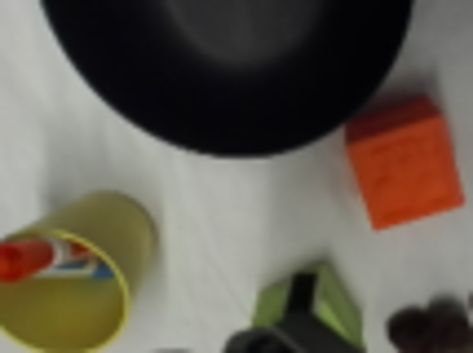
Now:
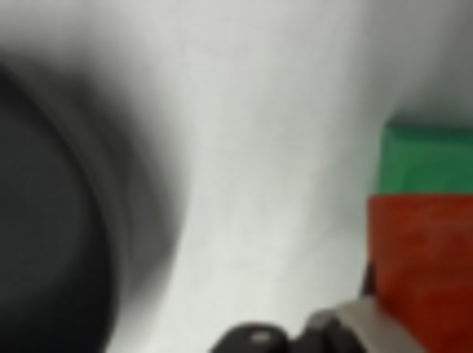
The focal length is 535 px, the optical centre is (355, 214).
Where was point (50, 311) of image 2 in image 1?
[309, 60]
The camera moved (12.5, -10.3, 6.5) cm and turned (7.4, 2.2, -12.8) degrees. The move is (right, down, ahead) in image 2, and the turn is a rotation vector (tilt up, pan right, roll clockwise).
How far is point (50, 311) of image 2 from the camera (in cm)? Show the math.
Match in image 1: (309, 60)
Lens distortion: small
With the camera's turn undone = (309, 60) rotated by (-7.4, -2.2, 12.8) degrees = (317, 123)
Parallax in x = 317 - 50 = 267 px
Pixels from centre = 317 - 355 = -38 px
Depth = (focal length · move right - pixels from centre · move ahead) / parallax = (535 · 12.5 - (-38) · 6.5) / 267 = (6687.5 - (-247)) / 267 = 6934.5 / 267 = 26.0 cm
